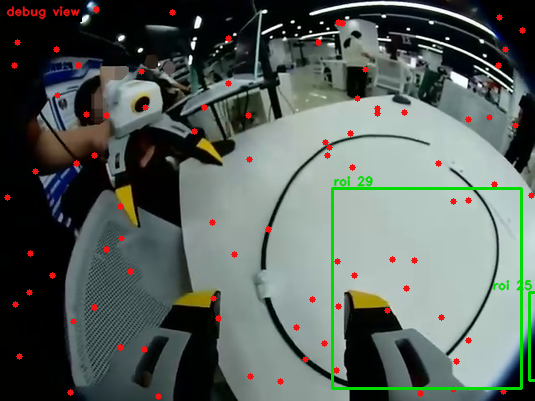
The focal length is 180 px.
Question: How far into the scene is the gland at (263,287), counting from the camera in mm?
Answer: 199

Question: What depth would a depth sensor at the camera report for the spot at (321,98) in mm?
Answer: 2867

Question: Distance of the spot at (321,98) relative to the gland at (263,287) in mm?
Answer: 3584

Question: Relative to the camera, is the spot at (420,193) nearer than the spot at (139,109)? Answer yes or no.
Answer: No.

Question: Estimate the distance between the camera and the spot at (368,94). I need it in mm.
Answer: 2488

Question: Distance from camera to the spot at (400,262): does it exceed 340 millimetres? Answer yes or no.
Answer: No.

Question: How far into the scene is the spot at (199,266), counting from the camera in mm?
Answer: 232

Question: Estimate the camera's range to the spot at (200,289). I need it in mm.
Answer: 208

